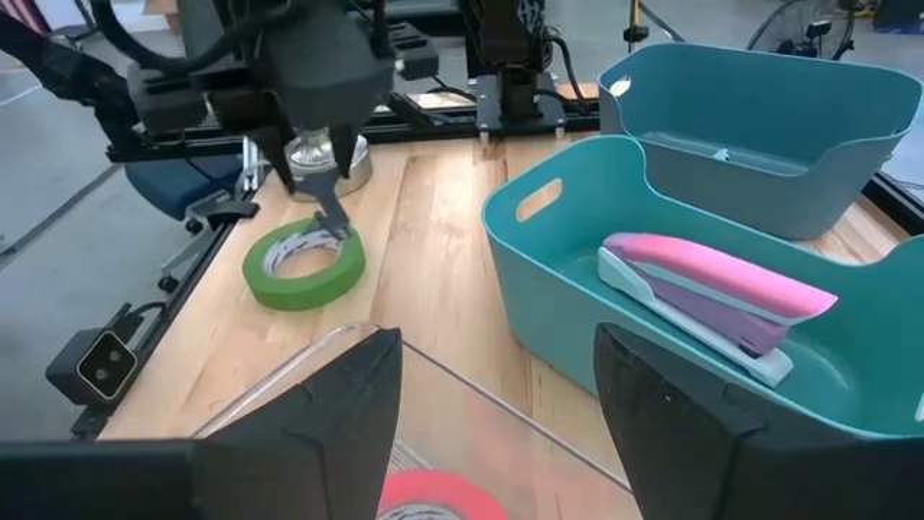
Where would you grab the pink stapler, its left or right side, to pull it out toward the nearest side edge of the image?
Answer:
right
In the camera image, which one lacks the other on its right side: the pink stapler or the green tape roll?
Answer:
the pink stapler
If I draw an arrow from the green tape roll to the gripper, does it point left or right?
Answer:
right
